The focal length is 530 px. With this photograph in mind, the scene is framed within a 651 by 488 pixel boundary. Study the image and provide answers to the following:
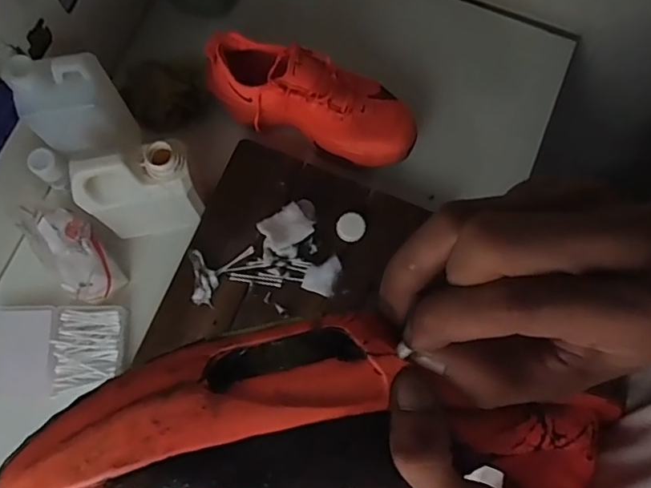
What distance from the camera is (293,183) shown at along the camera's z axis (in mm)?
684

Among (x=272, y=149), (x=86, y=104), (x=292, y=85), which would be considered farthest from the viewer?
(x=272, y=149)

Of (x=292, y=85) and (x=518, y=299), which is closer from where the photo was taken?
(x=518, y=299)

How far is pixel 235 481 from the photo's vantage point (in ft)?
0.569

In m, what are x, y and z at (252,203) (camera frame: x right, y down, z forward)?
(-0.095, -0.051, 0.680)

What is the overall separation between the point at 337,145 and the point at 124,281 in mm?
327

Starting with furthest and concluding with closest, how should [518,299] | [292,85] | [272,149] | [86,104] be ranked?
[272,149] → [292,85] → [86,104] → [518,299]

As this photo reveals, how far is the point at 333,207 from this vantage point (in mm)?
671

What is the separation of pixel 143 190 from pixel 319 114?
0.234 meters

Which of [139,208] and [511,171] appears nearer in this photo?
[139,208]

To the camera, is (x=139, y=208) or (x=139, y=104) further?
(x=139, y=104)

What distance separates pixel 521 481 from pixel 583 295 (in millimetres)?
131

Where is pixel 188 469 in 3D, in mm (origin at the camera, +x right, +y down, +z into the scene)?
(-45, 73, 169)

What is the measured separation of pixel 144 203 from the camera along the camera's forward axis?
0.584m

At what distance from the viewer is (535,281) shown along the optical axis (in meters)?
0.170

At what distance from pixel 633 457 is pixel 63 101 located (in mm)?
563

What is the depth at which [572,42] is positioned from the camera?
2.598ft

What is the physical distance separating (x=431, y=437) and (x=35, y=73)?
20.98 inches

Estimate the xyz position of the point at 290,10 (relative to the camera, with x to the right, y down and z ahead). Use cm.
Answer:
(-5.5, -36.2, 83.4)

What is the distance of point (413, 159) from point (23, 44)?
490mm

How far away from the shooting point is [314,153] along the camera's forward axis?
71.8cm

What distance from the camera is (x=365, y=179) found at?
71.4 centimetres

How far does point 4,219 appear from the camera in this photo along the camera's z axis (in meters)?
0.628
